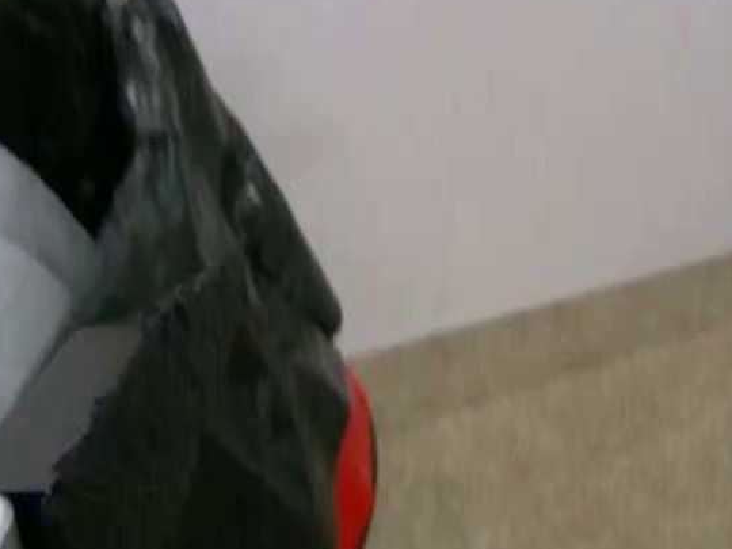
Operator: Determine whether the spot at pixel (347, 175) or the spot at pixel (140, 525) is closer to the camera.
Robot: The spot at pixel (140, 525), by the look of it.
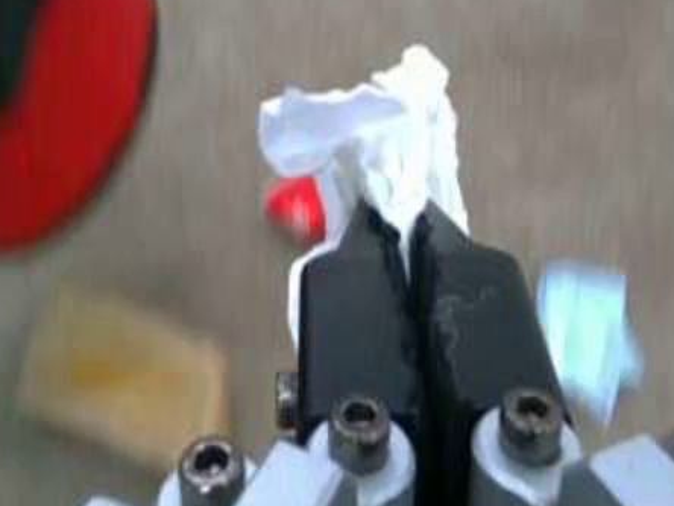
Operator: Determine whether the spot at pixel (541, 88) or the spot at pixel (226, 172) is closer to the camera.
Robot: The spot at pixel (226, 172), by the look of it.
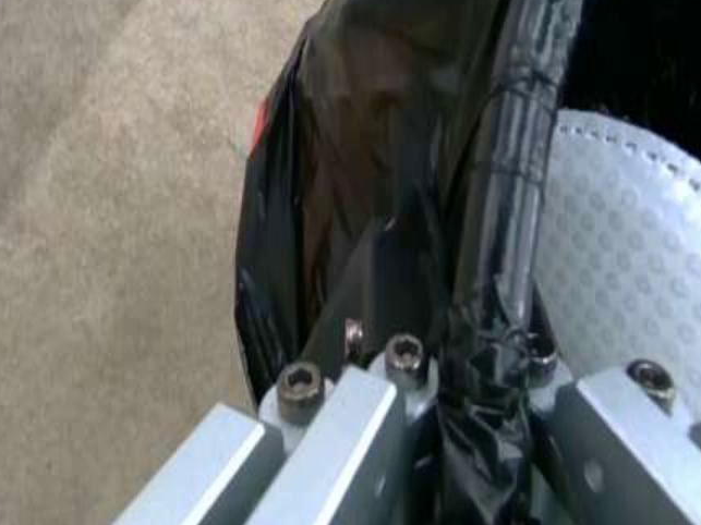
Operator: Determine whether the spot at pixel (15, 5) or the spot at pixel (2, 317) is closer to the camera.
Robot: The spot at pixel (2, 317), by the look of it.
